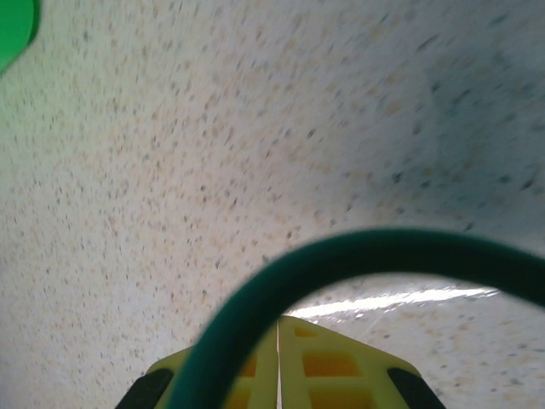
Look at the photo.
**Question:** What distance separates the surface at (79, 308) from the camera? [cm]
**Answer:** Around 24.6 cm

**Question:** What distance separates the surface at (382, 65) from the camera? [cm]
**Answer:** Around 10.6 cm

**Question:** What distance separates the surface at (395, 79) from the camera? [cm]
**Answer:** Around 10.5 cm

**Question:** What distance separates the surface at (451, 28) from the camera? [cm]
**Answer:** Around 9.5 cm

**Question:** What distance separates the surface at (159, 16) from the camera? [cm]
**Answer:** Around 14.2 cm

